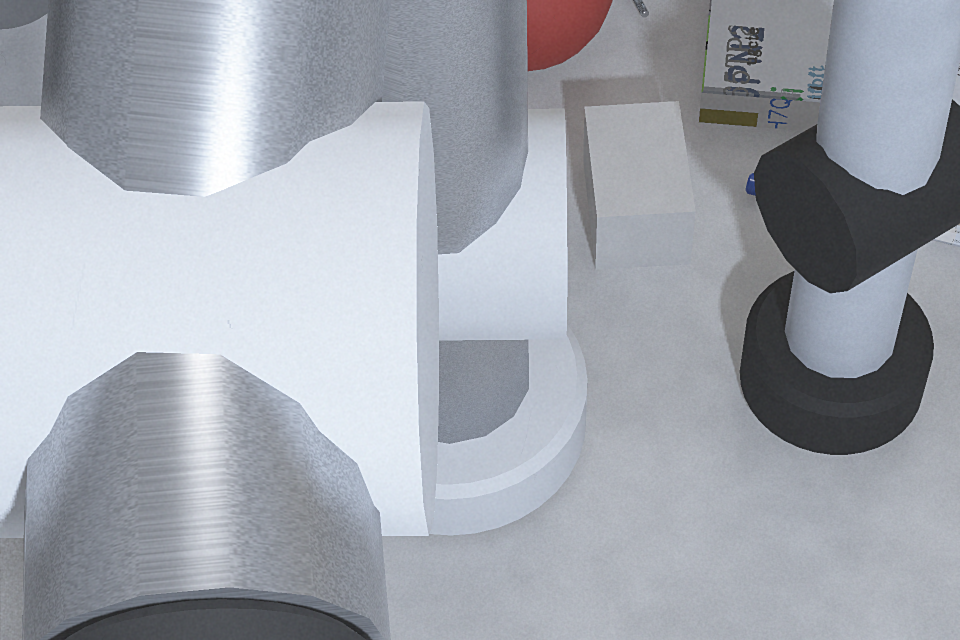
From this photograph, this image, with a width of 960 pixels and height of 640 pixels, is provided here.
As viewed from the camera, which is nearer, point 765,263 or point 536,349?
point 536,349

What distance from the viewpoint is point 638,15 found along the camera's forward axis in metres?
0.940

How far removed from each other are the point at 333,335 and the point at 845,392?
0.465m

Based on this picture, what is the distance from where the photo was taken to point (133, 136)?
1.134ft

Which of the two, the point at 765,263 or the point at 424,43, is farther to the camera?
the point at 765,263

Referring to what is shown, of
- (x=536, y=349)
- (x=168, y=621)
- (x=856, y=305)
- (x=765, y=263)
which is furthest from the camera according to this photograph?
(x=765, y=263)

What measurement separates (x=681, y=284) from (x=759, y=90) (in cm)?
9.9

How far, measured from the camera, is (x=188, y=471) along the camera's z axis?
328mm

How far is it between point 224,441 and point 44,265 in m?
0.044

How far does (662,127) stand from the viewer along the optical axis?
852 millimetres

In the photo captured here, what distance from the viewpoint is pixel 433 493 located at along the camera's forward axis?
0.390 metres

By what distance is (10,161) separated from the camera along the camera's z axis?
35.2 centimetres

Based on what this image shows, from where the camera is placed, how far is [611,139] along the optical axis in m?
0.849

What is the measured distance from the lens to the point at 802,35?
2.955 feet

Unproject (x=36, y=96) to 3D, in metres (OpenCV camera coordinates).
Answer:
(-0.120, -0.061, 0.549)

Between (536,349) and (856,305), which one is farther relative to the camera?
(536,349)

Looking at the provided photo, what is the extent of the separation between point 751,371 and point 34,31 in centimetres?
35.0

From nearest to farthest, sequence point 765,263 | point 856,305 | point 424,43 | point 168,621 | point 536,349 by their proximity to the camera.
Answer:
point 168,621, point 424,43, point 856,305, point 536,349, point 765,263

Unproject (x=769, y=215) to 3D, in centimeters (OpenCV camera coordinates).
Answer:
(10.4, -3.7, 72.5)

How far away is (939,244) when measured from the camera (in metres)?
0.857

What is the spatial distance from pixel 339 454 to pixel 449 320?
339 mm

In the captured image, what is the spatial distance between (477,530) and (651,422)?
87 millimetres

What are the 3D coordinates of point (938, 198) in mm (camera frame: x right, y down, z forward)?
(157, -42, 695)
